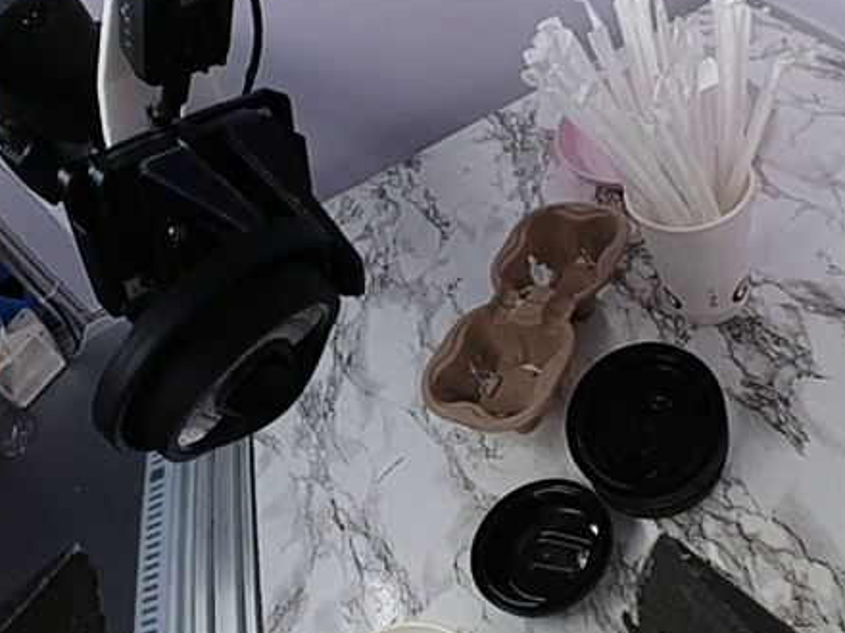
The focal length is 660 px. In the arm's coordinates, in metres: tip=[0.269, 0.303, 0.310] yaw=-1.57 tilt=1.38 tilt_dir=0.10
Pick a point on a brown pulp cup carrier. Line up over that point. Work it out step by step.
Brown pulp cup carrier: at (492, 376)
Spot straight below the gripper: below the image
Error right in the image ~ -0.036 m
Error up in the image ~ 0.291 m
Image right, in the arm's axes = (cos(yaw), sin(yaw)) = (cos(-1.57), sin(-1.57)) = (0.001, -1.000)
Image up, in the arm's axes = (-sin(yaw), cos(yaw)) = (1.000, 0.001)
Move = error right * image right + error up * image up = -0.036 * (0.001, -1.000) + 0.291 * (1.000, 0.001) = (0.291, 0.036) m
Goal = tip + move = (0.269, 0.303) + (0.291, 0.036) = (0.560, 0.339) m
Length of the move = sqrt(0.291**2 + 0.036**2) = 0.293 m
Already lined up (within 0.02 m)? 0.293 >= 0.02, so no
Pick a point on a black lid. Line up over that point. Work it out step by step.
Black lid: at (540, 551)
Spot straight below the gripper: below the image
Error right in the image ~ -0.024 m
Error up in the image ~ 0.137 m
Image right, in the arm's axes = (cos(yaw), sin(yaw)) = (cos(-1.57), sin(-1.57)) = (0.001, -1.000)
Image up, in the arm's axes = (-sin(yaw), cos(yaw)) = (1.000, 0.001)
Move = error right * image right + error up * image up = -0.024 * (0.001, -1.000) + 0.137 * (1.000, 0.001) = (0.137, 0.024) m
Goal = tip + move = (0.269, 0.303) + (0.137, 0.024) = (0.406, 0.327) m
Length of the move = sqrt(0.137**2 + 0.024**2) = 0.139 m
Already lined up (within 0.02 m)? 0.139 >= 0.02, so no
